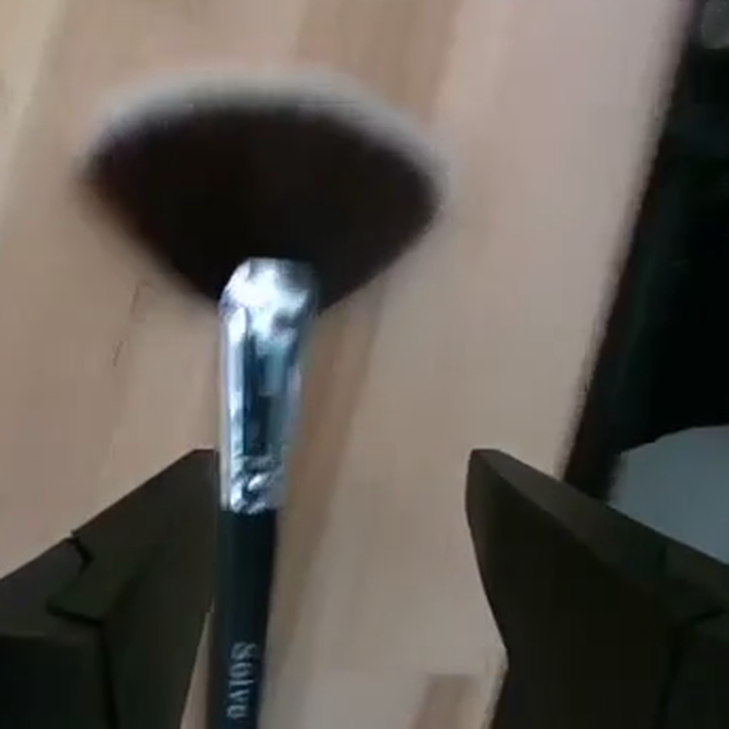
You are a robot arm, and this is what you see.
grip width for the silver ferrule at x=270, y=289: 1.5 cm
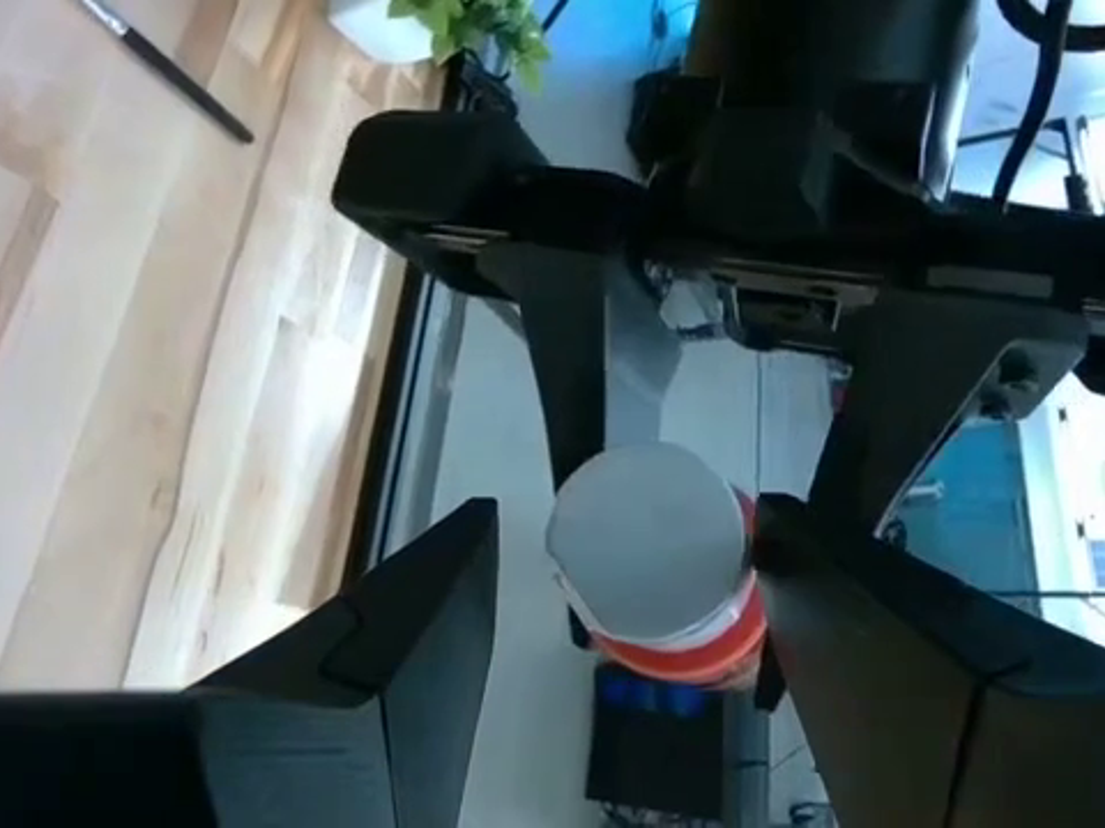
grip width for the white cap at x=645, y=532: 2.6 cm
